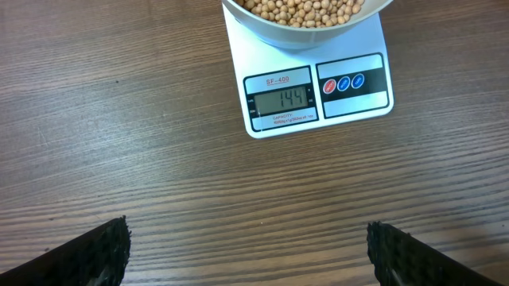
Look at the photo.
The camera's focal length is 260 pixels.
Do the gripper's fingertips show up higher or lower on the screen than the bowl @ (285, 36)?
lower

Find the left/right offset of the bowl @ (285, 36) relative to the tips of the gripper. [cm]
2.3 cm right

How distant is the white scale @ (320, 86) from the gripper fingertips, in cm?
roughly 19.6 cm

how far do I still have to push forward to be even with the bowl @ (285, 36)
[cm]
roughly 13.6 cm

